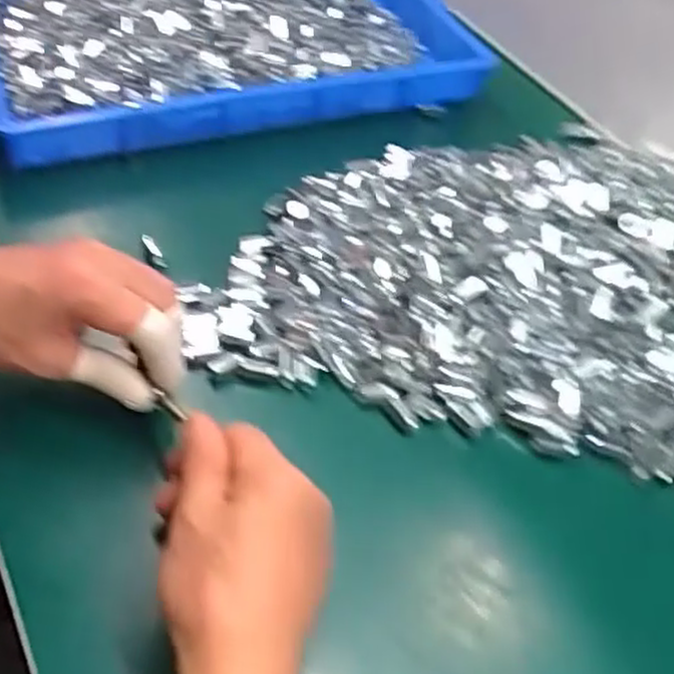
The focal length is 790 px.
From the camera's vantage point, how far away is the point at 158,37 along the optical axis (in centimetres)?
64.5

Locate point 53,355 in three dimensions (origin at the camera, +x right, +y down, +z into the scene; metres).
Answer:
(-0.145, 0.010, 0.395)

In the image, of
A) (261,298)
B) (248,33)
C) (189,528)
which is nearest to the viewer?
(189,528)

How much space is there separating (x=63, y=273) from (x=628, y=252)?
0.36 m

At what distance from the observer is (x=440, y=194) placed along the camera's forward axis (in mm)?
547

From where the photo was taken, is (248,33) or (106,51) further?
(248,33)

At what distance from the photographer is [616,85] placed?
1.30m

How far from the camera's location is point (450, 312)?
1.617 feet

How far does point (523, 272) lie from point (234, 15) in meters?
0.37

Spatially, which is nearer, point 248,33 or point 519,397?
point 519,397

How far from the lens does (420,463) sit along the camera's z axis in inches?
18.71

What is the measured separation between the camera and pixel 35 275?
14.86 inches

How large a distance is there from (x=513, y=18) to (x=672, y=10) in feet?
0.72

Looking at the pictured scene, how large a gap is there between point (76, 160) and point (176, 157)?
7.6 centimetres

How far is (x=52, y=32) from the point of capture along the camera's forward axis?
2.078 ft

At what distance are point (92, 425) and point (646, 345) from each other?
342 mm

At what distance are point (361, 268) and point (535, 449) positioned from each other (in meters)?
0.15

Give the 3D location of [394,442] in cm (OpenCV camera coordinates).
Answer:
(3.4, 6.2, 47.6)

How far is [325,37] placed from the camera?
704mm

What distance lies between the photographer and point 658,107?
129.3 centimetres

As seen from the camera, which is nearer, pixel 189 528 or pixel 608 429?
pixel 189 528

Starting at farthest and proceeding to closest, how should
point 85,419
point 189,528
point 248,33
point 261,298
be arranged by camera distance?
point 248,33
point 261,298
point 85,419
point 189,528

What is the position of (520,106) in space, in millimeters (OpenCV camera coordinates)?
(161, -203, 694)
